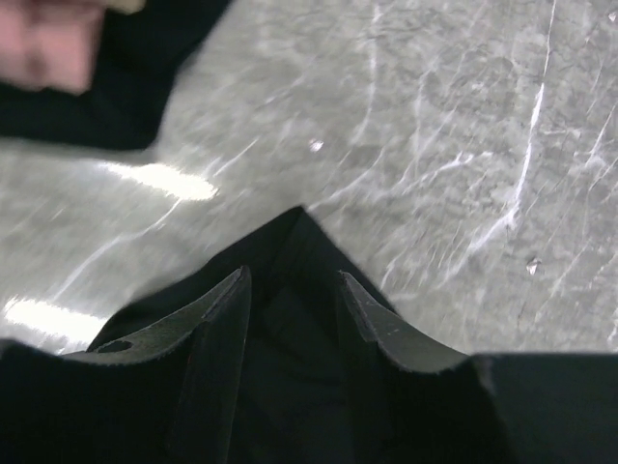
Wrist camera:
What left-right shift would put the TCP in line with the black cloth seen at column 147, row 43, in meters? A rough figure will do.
0.07 to the left
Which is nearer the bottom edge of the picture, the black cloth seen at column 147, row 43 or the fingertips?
the fingertips
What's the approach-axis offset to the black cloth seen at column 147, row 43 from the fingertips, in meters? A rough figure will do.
0.09
